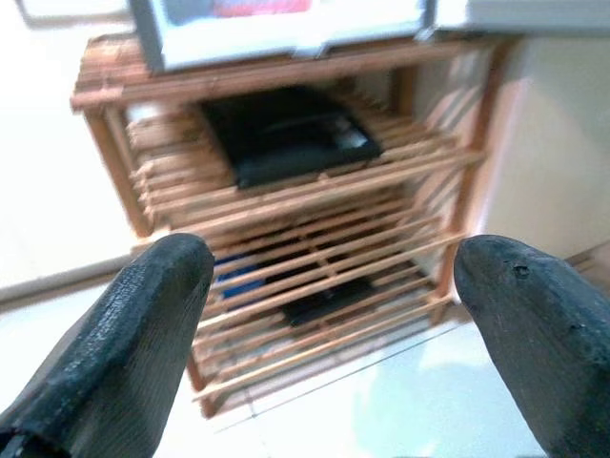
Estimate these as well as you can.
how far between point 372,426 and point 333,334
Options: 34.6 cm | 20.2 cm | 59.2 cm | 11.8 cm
20.2 cm
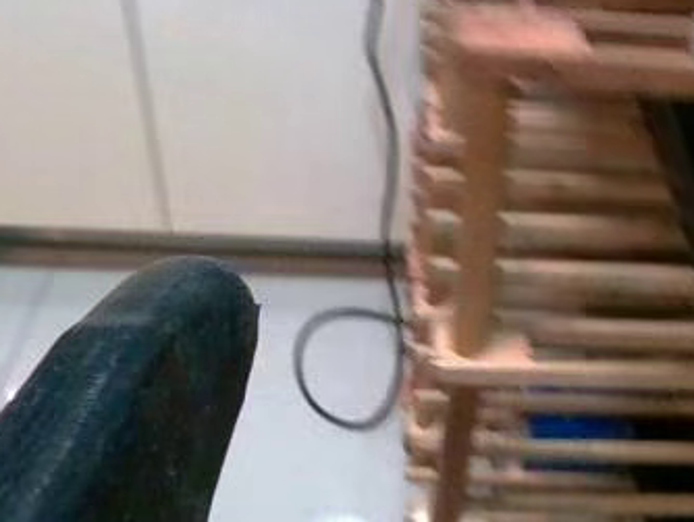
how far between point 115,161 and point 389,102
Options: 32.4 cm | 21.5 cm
32.4 cm
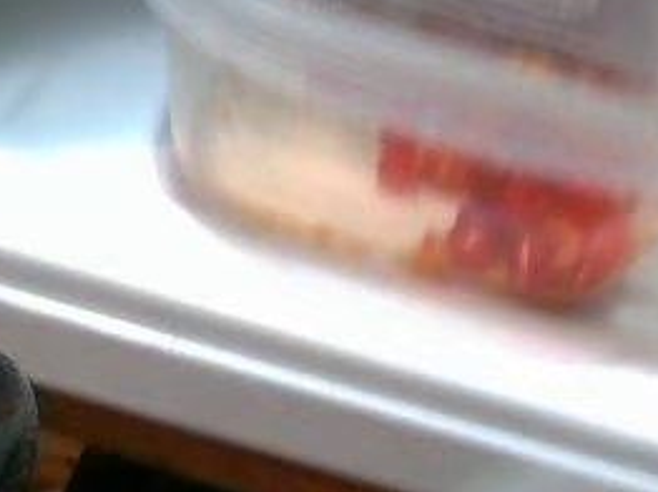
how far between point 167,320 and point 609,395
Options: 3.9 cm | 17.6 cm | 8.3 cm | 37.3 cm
8.3 cm
